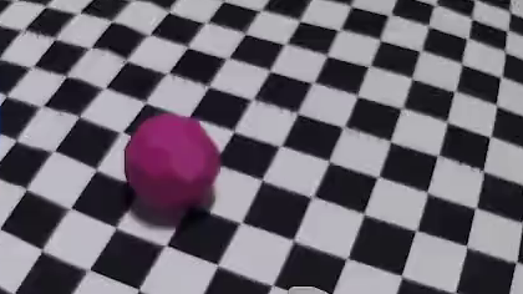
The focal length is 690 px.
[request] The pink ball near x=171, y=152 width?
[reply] 32 millimeters
